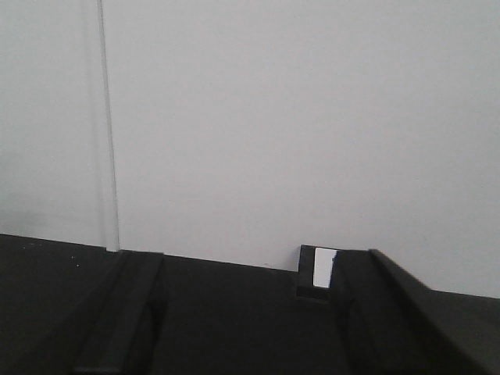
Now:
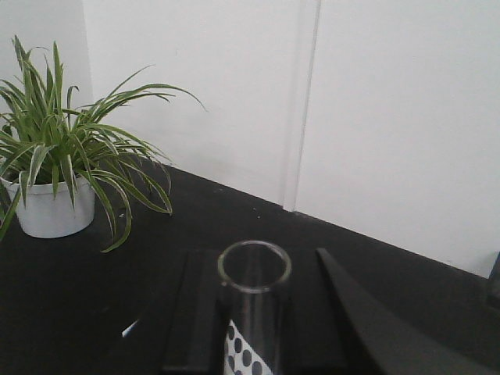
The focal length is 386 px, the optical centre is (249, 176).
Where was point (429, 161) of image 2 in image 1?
[231, 177]
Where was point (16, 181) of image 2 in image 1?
out of view
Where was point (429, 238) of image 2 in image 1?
[246, 247]
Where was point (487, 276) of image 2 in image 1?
[296, 270]
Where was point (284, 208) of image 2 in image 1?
[108, 250]
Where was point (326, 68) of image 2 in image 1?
[123, 101]
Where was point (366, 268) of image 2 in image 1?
[193, 290]
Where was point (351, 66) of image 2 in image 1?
[146, 97]
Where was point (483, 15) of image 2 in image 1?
[245, 46]
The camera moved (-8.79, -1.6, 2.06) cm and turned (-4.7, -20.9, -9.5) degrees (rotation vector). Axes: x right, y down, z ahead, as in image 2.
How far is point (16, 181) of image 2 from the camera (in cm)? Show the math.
Same point in image 1: out of view, so can't triangulate
Depth by eye ≈ 72.2 cm
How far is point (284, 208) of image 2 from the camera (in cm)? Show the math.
Same point in image 1: (108, 250)
Lens distortion: small
Corrected for the turn = (108, 250) rotated by (4.7, 20.9, 9.5) degrees = (248, 203)
Parallax in x = 248 − 284 = -36 px
Pixels from centre = 248 − 249 = -1 px
Depth = (focal length × move right − pixels from centre × move ahead) ÷ parallax = (386 × (-8.79) − (-1) × 2.06) ÷ (-36) = (-3392.94 − (-2.06)) ÷ (-36) = -3390.88 ÷ (-36) = 94.2 cm
